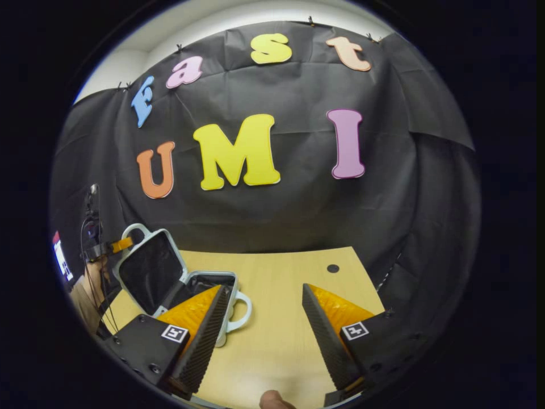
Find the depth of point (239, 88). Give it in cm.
About 68.1cm.
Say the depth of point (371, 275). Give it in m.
Maybe 0.885m.
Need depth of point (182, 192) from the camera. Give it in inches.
Somewhere near 33.3in.
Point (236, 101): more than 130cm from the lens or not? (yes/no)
No
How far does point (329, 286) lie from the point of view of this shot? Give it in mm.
623mm from the camera.
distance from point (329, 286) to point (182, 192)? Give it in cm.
It's about 81.6cm.
